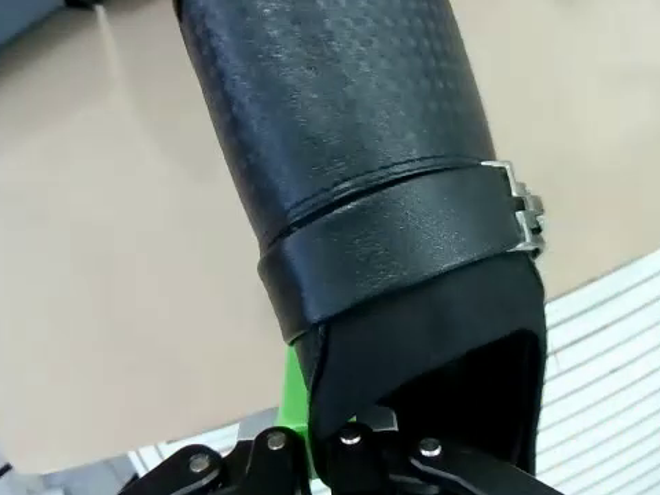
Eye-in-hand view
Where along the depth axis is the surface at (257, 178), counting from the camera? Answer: Approximately 10.7 cm.
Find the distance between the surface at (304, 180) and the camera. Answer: Approximately 10.1 cm.
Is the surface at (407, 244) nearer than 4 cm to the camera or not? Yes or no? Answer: No.
